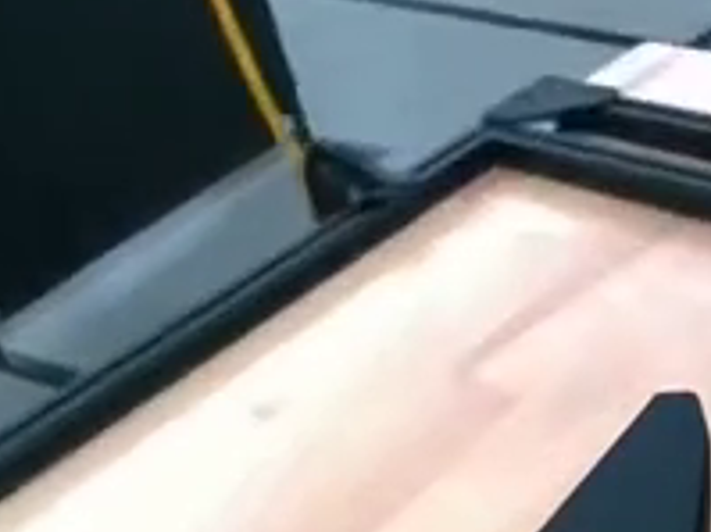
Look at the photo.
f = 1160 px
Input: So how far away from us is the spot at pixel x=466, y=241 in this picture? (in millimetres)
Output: Roughly 616 mm
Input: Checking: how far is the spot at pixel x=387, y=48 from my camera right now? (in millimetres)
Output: Roughly 3296 mm
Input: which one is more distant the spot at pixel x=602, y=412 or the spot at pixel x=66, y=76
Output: The spot at pixel x=66, y=76
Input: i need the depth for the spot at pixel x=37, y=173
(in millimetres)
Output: Roughly 2408 mm
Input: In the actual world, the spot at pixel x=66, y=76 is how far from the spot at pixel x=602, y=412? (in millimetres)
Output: Roughly 2071 mm
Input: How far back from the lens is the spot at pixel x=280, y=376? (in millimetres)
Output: Roughly 559 mm
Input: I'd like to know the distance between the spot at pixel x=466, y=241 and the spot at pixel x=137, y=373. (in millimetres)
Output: Roughly 175 mm
